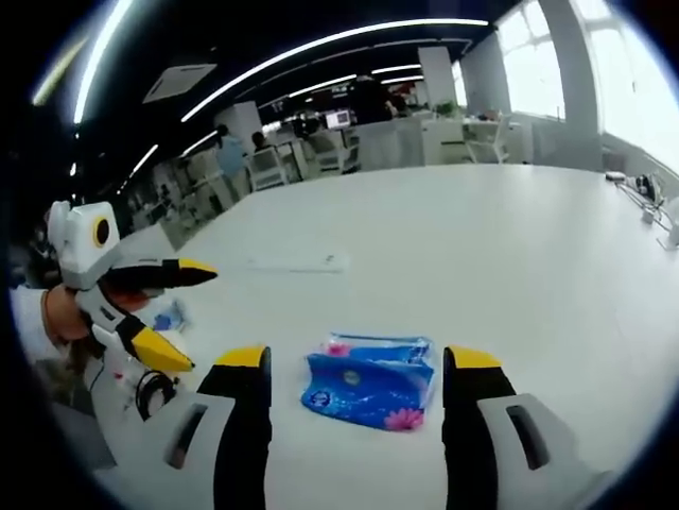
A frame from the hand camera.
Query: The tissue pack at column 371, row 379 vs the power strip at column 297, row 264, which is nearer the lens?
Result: The tissue pack is closer to the camera.
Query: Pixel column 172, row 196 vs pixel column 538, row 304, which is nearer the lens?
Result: Pixel column 538, row 304 is closer to the camera.
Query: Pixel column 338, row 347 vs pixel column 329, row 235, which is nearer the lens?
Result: Pixel column 338, row 347 is closer to the camera.
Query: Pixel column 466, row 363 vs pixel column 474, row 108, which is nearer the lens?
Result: Pixel column 466, row 363 is closer to the camera.
